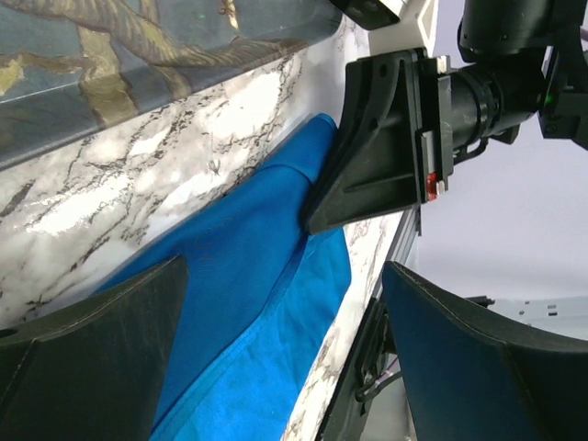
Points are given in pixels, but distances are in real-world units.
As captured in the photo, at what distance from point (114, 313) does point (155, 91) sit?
73 millimetres

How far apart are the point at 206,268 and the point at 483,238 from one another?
669 mm

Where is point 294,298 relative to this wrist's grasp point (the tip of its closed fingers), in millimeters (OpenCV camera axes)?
(5, 33, 105)

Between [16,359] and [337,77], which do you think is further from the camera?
[337,77]

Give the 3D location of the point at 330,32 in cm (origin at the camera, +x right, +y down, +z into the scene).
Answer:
(2.3, -12.9, 24.0)

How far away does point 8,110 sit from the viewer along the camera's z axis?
92 mm

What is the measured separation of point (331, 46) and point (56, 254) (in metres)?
0.259

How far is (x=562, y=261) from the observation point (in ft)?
2.166

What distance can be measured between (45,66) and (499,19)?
0.260 metres

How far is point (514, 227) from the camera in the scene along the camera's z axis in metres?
0.663

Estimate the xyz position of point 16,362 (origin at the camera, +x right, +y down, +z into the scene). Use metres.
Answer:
(-0.048, 0.024, 0.061)

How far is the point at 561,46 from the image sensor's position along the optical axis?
0.760ft

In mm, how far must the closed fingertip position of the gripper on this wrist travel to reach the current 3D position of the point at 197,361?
62

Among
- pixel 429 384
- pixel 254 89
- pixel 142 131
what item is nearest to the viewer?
pixel 429 384

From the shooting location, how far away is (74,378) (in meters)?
0.077

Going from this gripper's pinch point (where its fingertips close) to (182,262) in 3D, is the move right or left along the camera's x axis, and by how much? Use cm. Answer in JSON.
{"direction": "left", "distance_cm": 4.0}

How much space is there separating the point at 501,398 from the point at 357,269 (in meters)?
0.344

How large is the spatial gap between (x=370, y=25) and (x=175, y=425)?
259mm

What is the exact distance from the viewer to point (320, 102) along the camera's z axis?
28.1cm

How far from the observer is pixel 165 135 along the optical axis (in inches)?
5.79

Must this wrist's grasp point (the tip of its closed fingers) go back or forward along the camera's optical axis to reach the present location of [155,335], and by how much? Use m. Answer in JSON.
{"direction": "back", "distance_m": 0.031}

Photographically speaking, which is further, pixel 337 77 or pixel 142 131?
pixel 337 77

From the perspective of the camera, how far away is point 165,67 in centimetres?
13.5

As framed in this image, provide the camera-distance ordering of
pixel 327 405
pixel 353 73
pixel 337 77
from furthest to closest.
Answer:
1. pixel 327 405
2. pixel 337 77
3. pixel 353 73

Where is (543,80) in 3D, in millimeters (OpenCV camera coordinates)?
(180, -105, 260)

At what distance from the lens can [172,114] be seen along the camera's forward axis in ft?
0.490

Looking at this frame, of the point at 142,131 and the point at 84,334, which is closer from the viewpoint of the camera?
the point at 84,334
